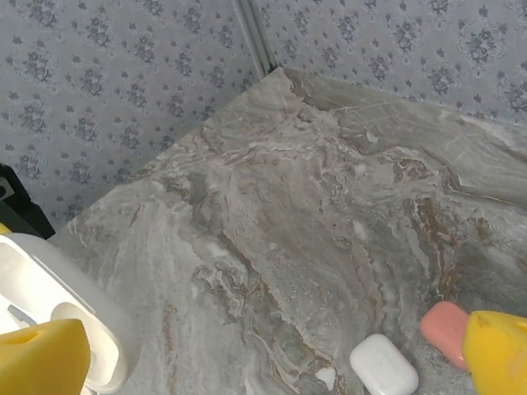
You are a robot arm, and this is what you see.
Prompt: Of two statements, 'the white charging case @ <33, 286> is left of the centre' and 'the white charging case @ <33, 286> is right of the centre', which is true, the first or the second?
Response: The first

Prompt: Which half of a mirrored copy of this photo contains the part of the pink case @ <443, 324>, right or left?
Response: Left

